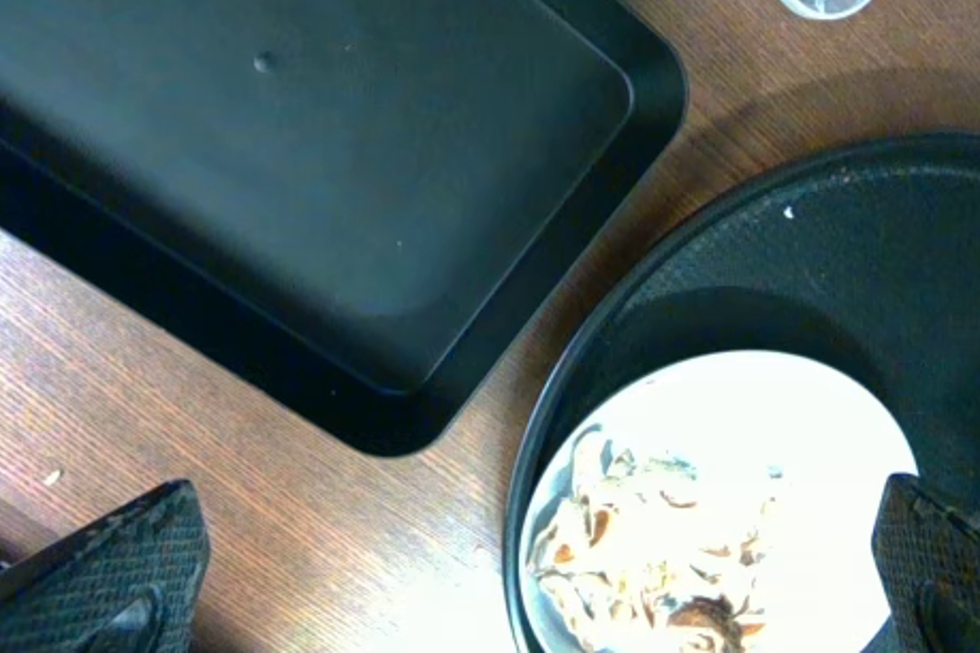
If the robot picked up the plate at <801, 421>, which horizontal direction would it need to carry it to reach the shallow black tray at <270, 122>?

left

With a forward move of 10 centimetres, do the fingertips end up beyond where they'd be level with the plate at <801, 421>?

no

Is 9 centimetres forward too far, in the sense that the gripper's fingertips would go past the shallow black tray at <270, 122>?

no

Picture-wise, does getting the shallow black tray at <270, 122> to the plate at <801, 421> require moving it down or up?

down

